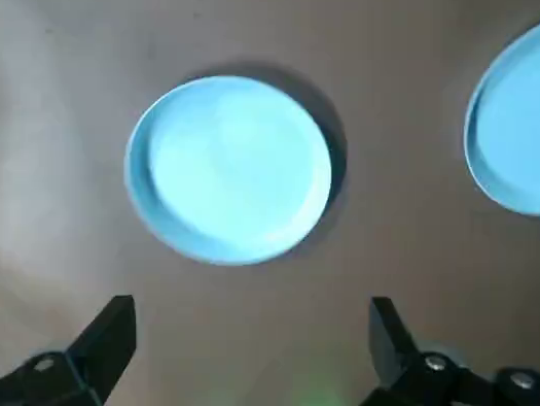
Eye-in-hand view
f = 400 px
Operator: Is the breadth of the blue plate at <228, 159> smaller than 30 centimetres? Answer in JSON.
Robot: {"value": true}
